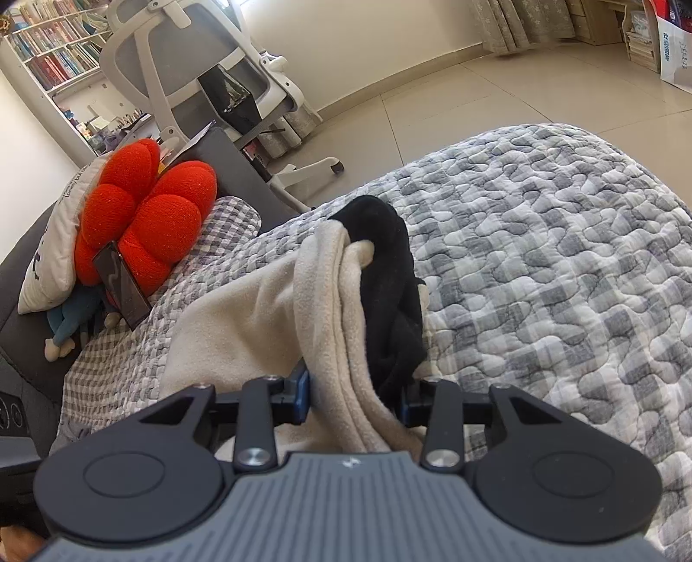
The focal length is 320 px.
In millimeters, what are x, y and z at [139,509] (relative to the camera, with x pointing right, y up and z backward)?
(-35, -38, -36)

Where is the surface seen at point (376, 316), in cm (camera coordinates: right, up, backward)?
(1.1, -1.2, -12.5)

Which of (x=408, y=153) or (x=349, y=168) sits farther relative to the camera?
(x=349, y=168)

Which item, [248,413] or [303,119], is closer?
[248,413]

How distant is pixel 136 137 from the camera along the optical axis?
39.04 inches

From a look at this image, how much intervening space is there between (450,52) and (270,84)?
141.4cm

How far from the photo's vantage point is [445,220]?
256 millimetres

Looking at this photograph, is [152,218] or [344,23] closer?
[152,218]

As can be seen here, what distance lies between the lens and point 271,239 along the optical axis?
390 mm

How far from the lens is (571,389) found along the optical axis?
0.431 ft

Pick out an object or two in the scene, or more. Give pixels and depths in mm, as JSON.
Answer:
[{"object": "white office chair", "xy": [195, 65], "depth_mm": 754}, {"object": "quilt", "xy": [562, 260], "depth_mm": 177}, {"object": "red cushion", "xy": [147, 216], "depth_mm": 499}]

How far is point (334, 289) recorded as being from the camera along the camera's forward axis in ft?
0.412

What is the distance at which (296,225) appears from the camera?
380mm

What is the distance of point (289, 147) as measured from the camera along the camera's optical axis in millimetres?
1895

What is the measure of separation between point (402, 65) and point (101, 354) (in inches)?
86.15

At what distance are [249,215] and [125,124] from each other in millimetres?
1349

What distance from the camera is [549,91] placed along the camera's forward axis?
1016 mm

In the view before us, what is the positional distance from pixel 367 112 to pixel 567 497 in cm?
201.1
